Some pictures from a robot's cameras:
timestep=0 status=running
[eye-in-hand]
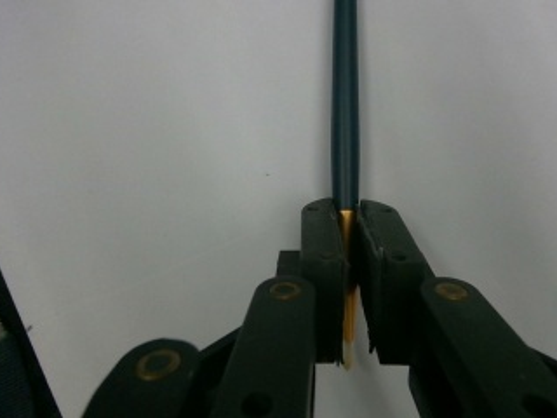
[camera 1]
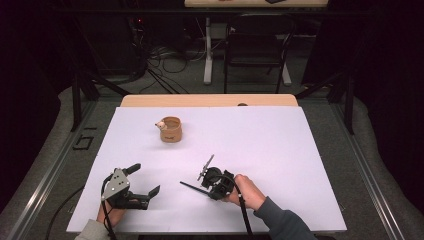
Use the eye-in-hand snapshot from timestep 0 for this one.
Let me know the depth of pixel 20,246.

12.7 centimetres

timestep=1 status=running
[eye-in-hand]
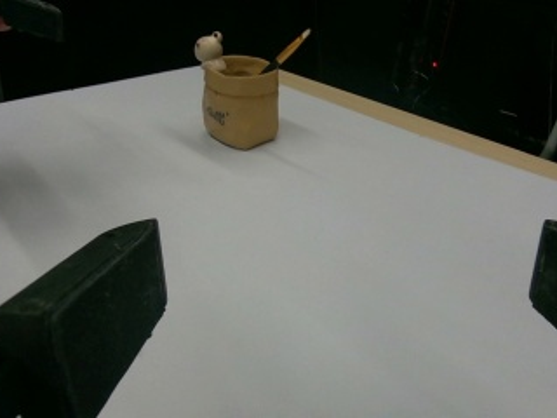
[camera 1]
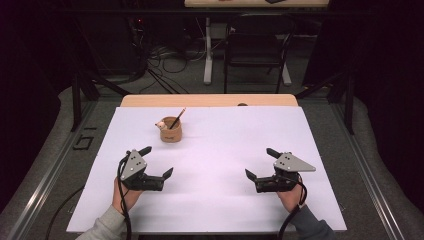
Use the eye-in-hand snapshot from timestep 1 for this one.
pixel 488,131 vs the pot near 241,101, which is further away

pixel 488,131

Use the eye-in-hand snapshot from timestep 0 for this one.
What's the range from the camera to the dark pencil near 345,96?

9.8 centimetres

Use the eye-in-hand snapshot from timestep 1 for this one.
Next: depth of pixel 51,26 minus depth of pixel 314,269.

4.5 centimetres

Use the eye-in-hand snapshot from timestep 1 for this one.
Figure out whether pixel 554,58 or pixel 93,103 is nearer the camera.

pixel 93,103

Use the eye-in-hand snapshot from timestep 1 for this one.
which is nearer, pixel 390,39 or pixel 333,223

pixel 333,223

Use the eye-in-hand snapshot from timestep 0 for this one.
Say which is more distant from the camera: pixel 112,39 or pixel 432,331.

pixel 112,39

